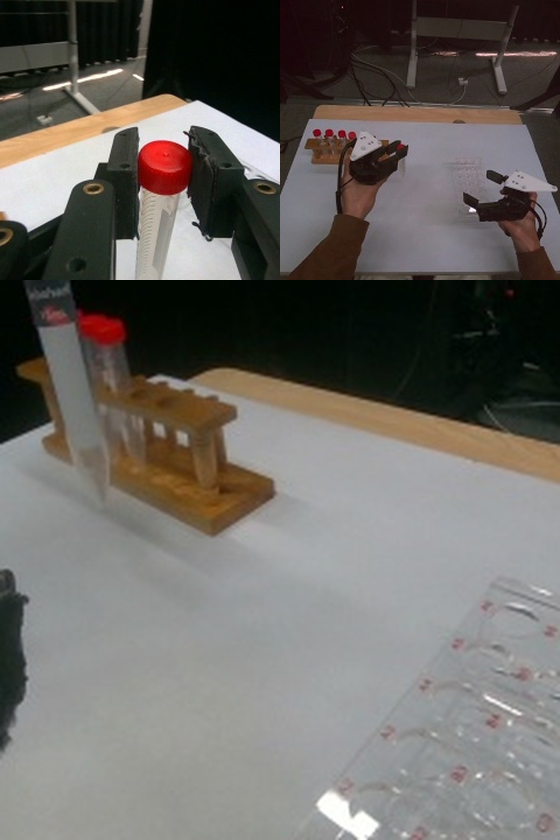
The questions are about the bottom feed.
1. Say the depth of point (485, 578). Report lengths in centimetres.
About 34.5 cm.
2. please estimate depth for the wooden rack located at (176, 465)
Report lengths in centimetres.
About 45.9 cm.
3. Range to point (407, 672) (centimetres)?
About 29.3 cm.
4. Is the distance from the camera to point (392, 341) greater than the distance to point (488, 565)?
Yes.
